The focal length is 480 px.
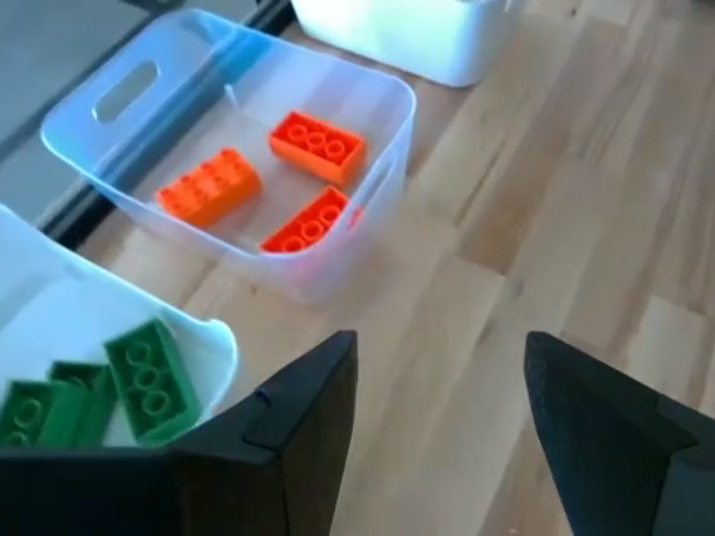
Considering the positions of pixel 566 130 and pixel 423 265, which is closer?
pixel 423 265

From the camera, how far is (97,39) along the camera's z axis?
1920mm

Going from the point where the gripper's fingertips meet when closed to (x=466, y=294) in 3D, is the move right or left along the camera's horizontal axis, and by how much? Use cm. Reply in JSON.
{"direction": "right", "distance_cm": 5.1}

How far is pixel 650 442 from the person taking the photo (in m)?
0.058

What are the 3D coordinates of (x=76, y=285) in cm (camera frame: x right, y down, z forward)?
(-18.6, 1.2, 33.9)

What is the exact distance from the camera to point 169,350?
0.288m

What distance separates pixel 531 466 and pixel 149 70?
364 millimetres

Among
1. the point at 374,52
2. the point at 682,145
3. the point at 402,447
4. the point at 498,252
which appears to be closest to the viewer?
the point at 402,447

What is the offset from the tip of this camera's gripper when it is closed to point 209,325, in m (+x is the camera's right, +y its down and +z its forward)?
(-0.093, 0.008, 0.137)

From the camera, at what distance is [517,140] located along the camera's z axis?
36.5 cm

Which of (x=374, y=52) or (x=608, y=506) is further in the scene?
(x=374, y=52)

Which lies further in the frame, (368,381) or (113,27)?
(113,27)

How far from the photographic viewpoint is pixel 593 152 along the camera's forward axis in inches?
13.82

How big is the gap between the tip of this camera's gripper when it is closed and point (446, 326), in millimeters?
196

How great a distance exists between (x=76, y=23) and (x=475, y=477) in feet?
7.632

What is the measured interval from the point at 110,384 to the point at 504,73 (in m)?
0.370

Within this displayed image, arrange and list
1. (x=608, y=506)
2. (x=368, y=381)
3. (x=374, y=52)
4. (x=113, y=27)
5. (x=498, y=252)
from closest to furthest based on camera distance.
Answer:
(x=608, y=506) < (x=368, y=381) < (x=498, y=252) < (x=374, y=52) < (x=113, y=27)

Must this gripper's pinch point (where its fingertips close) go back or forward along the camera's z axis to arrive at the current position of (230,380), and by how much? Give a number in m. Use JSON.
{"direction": "forward", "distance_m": 0.108}

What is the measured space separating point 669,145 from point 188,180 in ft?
1.167

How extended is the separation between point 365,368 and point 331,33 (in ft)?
0.982

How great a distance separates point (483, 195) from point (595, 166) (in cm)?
8.9

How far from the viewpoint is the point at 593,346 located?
28.2 cm

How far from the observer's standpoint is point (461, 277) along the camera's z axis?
0.315 m

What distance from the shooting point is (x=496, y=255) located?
31.9cm

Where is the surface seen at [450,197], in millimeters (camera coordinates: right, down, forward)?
(68, -51, 346)

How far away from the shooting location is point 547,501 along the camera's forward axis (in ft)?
0.809

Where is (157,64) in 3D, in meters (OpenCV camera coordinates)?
(-0.139, -0.143, 0.353)
